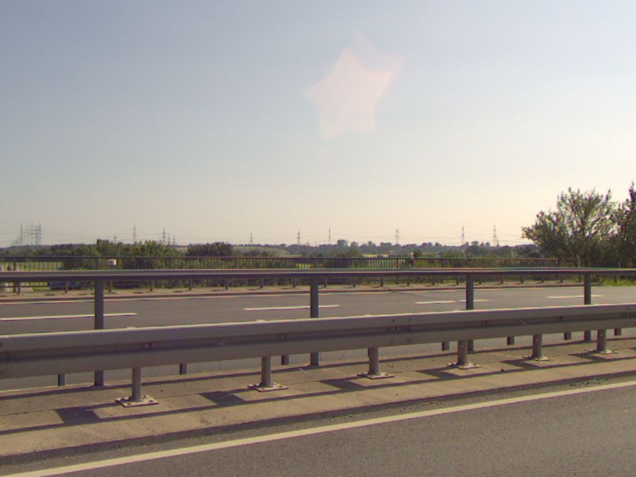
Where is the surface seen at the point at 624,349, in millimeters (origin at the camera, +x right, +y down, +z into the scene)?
(3951, 1389, 9599)

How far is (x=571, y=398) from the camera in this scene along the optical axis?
22.9ft

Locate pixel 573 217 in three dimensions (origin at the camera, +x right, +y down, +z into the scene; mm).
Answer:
(14711, -1186, 42614)

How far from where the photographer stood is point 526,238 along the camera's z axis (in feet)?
141

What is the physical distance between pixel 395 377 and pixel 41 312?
10.0m

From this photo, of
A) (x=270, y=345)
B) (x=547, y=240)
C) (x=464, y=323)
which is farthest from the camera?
(x=547, y=240)

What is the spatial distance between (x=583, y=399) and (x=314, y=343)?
2630mm

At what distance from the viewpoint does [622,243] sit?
42.1 meters

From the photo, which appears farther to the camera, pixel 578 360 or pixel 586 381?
pixel 578 360

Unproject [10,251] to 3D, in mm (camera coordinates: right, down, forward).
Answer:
(-8945, 373, 19645)

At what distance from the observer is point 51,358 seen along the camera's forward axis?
5.10 meters

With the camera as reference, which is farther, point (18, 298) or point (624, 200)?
point (624, 200)

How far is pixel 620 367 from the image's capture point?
8596 millimetres

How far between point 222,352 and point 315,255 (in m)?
20.2

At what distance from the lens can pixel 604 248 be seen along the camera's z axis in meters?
40.6

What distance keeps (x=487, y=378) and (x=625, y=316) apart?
10.4 feet

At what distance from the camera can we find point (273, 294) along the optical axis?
67.4 feet

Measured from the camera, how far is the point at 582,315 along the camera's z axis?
9040mm

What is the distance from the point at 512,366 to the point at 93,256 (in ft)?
52.2

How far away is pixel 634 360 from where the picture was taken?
8.90m

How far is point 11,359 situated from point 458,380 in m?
4.35

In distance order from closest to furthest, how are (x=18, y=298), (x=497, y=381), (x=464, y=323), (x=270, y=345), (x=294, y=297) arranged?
(x=270, y=345) < (x=497, y=381) < (x=464, y=323) < (x=18, y=298) < (x=294, y=297)

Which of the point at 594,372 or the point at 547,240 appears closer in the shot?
the point at 594,372
